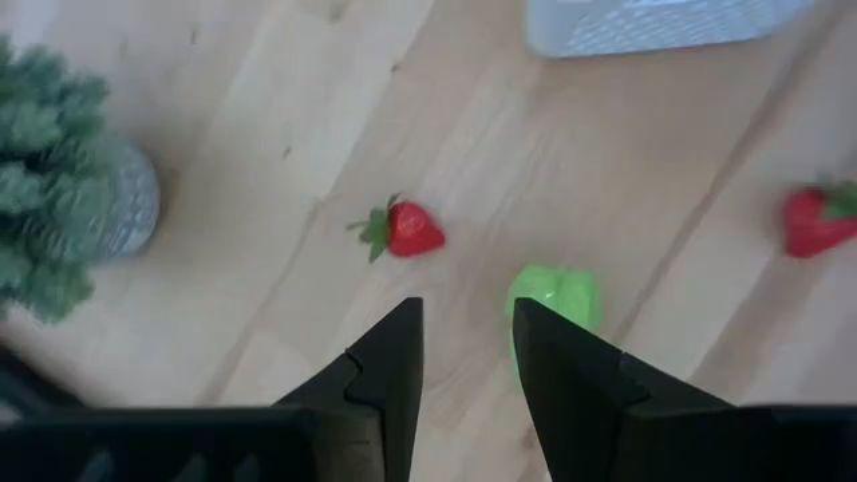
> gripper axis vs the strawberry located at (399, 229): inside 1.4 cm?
No
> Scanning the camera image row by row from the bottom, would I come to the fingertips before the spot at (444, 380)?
No
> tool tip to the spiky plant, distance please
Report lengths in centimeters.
21 cm
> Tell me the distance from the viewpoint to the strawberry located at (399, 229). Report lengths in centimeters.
23 cm
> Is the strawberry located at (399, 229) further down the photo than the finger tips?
No
